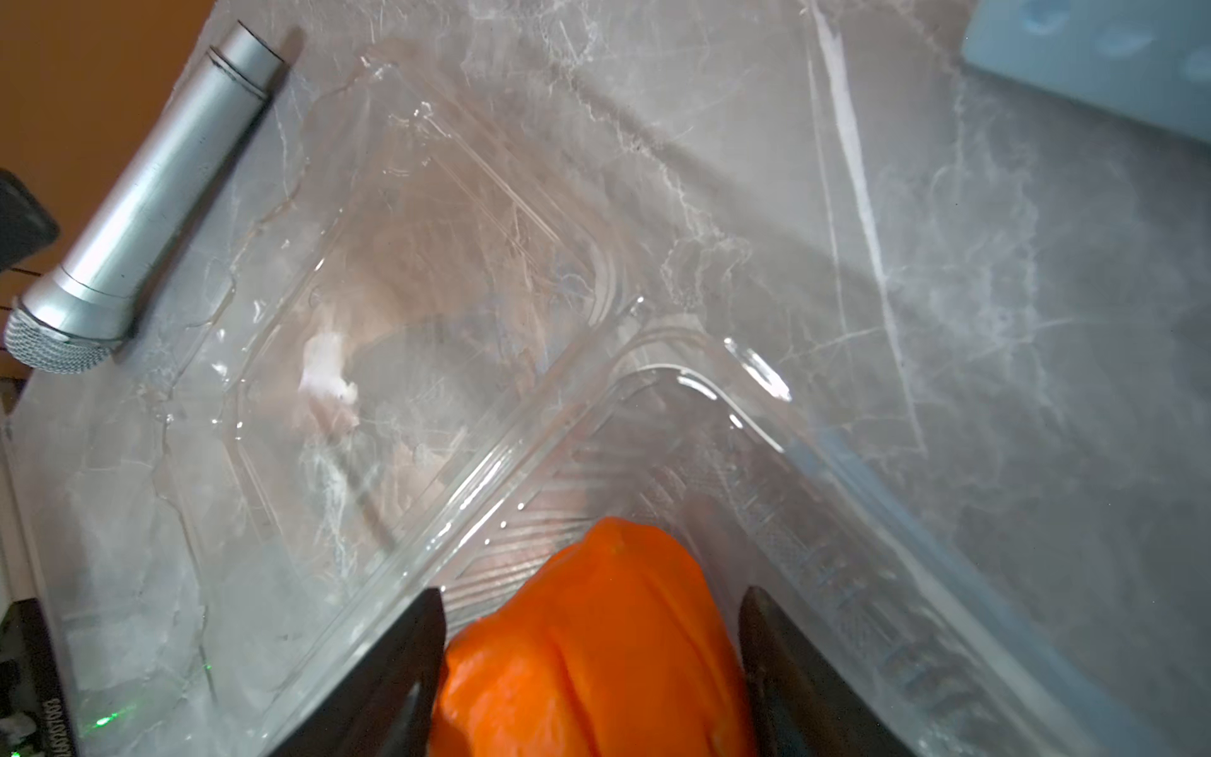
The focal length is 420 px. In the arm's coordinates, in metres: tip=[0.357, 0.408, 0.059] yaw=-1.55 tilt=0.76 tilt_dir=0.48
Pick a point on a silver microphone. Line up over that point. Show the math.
Silver microphone: pixel (151, 197)
Going straight down, the gripper lands at: (596, 613)
Offset right in the picture ≈ -0.293 m
Offset up in the picture ≈ 0.173 m
Picture right, in the arm's axes = (cos(yaw), sin(yaw)) = (cos(-1.55), sin(-1.55)) = (0.021, -1.000)
Picture up, in the arm's axes = (-sin(yaw), cos(yaw)) = (1.000, 0.021)
Move = offset right × picture right + offset up × picture up = -0.293 × (0.021, -1.000) + 0.173 × (1.000, 0.021) = (0.167, 0.297) m
Goal = tip + move = (0.357, 0.408) + (0.167, 0.297) = (0.524, 0.705) m
Length of the move = √(0.167² + 0.297²) = 0.341 m
Lined up to begin with (within 0.02 m)? 0.341 ≥ 0.02, so no
